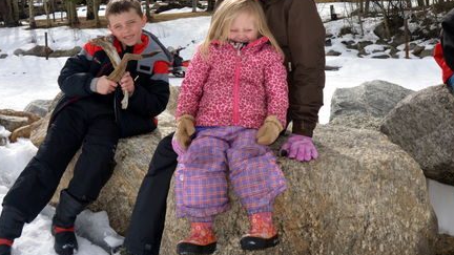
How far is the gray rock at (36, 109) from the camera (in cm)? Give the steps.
Edges: (24, 108), (49, 108)
Real span ≈ 31.7 cm
Apparent span = 49 - 24 = 25 px
Focal length ≈ 540 px
Depth = focal length * real span / apparent span = 540 * 31.7 / 25 = 684.7 cm
